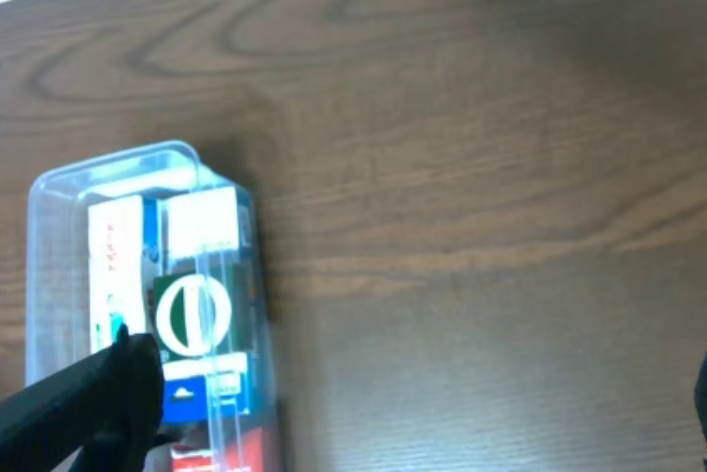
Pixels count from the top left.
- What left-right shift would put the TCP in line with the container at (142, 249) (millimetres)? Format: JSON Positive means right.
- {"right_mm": -212}
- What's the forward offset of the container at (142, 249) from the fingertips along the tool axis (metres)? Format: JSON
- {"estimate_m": 0.267}
